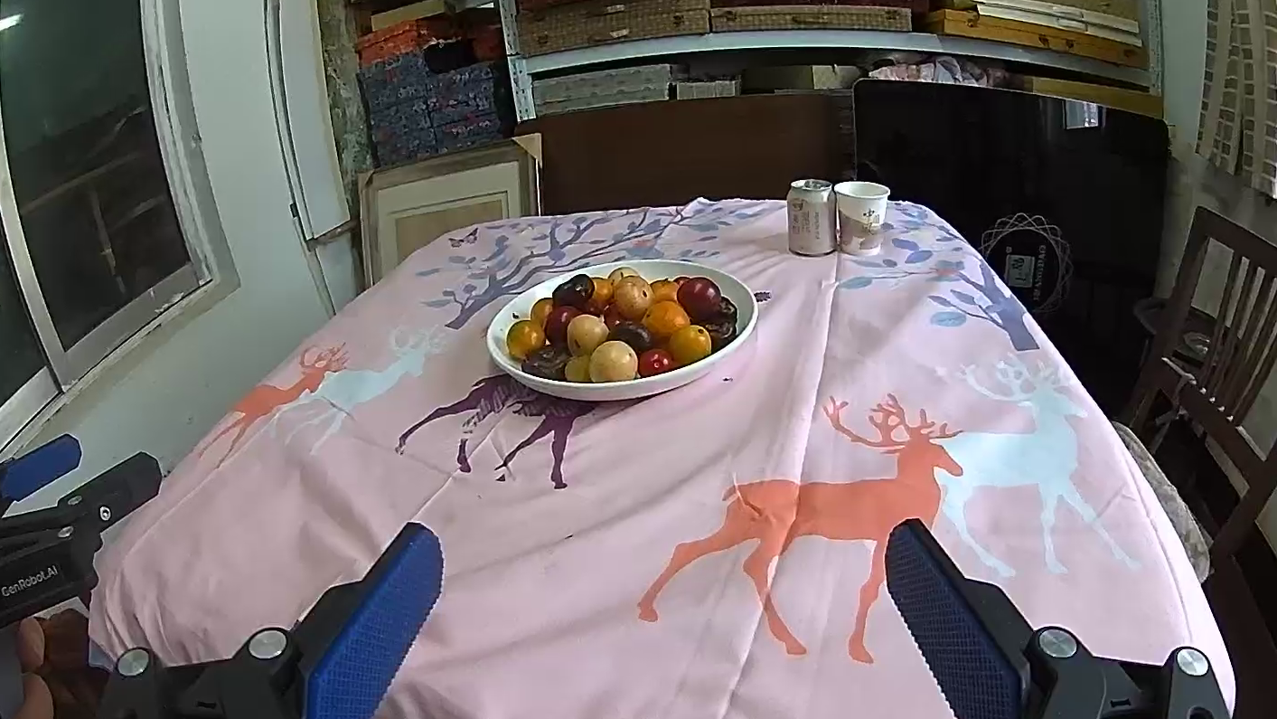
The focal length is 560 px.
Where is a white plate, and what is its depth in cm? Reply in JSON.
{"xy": [745, 303], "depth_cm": 53.2}
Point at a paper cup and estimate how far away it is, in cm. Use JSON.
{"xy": [860, 201], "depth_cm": 63.8}
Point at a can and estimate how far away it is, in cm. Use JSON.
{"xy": [810, 196], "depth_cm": 66.2}
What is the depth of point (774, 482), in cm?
35.8
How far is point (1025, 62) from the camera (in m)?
1.12
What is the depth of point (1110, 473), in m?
0.29
